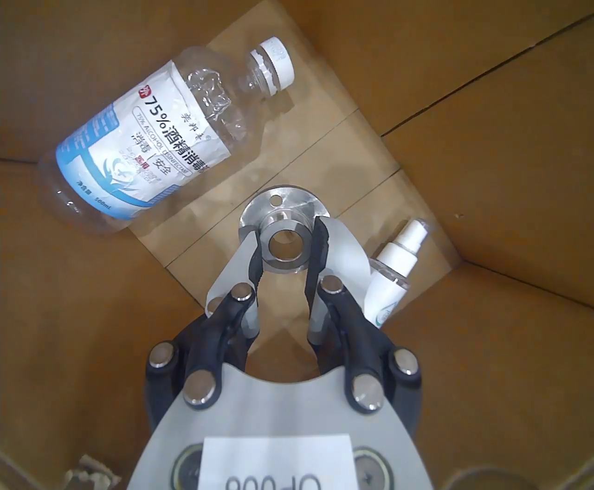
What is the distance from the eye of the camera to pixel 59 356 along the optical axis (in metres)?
0.10

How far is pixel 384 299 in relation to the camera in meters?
0.17

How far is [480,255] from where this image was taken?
0.569ft

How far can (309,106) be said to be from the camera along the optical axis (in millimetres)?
182

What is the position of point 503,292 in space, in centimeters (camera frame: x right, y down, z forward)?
(16.0, 4.1, 15.3)

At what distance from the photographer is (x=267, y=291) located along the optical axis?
0.21 meters

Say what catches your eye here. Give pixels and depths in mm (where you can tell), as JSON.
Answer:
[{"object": "spray bottle", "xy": [394, 274], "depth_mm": 173}, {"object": "metal ring", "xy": [283, 242]}]

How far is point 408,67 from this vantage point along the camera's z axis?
11.3cm

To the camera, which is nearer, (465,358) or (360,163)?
(465,358)

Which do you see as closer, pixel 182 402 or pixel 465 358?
pixel 182 402

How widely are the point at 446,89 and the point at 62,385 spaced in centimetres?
22.6

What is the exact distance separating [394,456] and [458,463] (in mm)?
104

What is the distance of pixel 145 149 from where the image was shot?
12.6 centimetres

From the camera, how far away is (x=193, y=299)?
205mm

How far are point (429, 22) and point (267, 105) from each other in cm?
12.4

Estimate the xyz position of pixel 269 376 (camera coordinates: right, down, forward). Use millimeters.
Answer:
(-19, 141, 221)

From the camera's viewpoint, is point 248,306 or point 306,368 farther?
point 306,368

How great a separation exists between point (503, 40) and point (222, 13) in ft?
0.58
